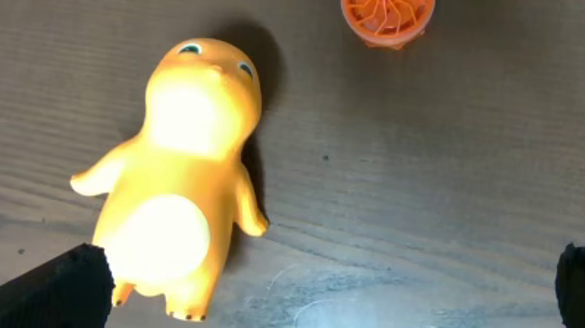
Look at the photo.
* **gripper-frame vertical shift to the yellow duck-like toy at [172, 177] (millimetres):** 59 down
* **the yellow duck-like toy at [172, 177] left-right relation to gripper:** left
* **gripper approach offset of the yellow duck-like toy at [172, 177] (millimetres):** 119
